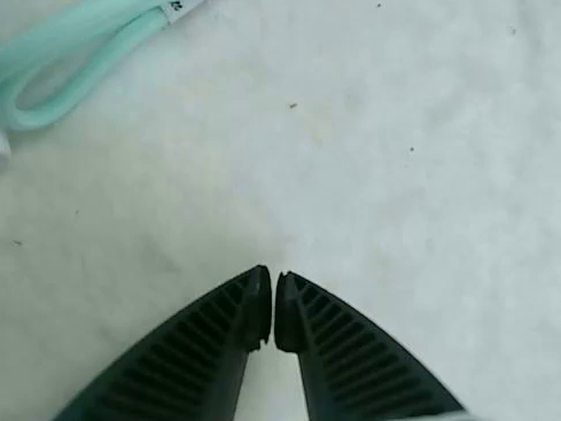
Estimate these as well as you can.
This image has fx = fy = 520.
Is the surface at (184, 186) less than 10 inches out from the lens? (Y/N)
Y
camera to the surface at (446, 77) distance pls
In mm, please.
179 millimeters
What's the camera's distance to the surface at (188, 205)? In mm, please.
164 millimeters
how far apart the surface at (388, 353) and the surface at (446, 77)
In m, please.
0.115 meters
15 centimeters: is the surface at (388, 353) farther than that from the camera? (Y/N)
N
